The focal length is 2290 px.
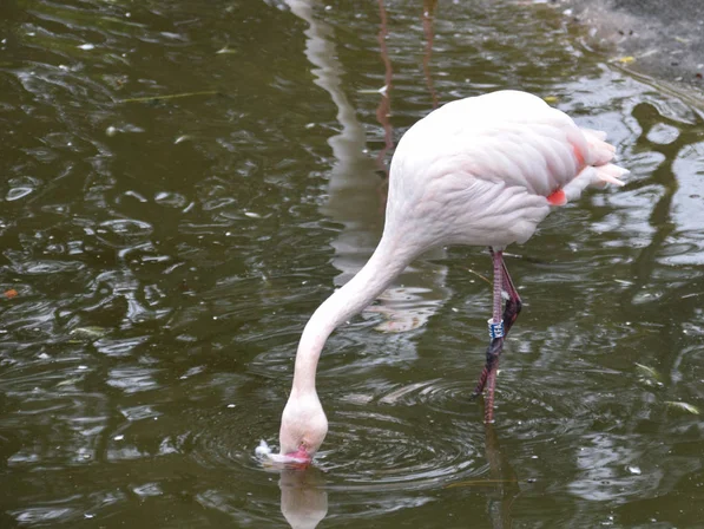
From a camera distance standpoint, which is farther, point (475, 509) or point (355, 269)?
point (355, 269)

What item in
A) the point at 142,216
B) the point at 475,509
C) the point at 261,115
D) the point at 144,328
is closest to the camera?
the point at 475,509

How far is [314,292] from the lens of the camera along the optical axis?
12.1 m

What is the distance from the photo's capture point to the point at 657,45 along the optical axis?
19.3 metres

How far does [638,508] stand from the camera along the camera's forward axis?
27.4 feet

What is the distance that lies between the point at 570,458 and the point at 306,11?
1259cm

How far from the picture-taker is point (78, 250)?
12789mm

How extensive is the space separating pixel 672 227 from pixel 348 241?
1.89m

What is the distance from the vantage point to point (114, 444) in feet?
30.5

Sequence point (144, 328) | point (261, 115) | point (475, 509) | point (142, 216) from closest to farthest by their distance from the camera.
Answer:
point (475, 509)
point (144, 328)
point (142, 216)
point (261, 115)

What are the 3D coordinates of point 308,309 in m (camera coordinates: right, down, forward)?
(-0.22, 0.23, 11.69)

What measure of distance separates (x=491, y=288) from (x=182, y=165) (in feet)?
11.3

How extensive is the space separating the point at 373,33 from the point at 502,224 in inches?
422

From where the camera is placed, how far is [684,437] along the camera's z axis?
929 cm

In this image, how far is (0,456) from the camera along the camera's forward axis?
9094mm

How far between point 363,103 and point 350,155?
72.4 inches

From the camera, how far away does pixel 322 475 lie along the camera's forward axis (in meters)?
8.88

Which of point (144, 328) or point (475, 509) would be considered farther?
point (144, 328)

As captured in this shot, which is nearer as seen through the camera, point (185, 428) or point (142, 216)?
point (185, 428)

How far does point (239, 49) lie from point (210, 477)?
10808 millimetres

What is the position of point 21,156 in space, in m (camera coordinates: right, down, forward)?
(-2.16, -0.71, 15.03)

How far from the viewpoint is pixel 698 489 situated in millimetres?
8578

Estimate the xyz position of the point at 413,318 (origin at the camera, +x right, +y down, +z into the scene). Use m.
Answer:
(0.31, 0.27, 11.52)
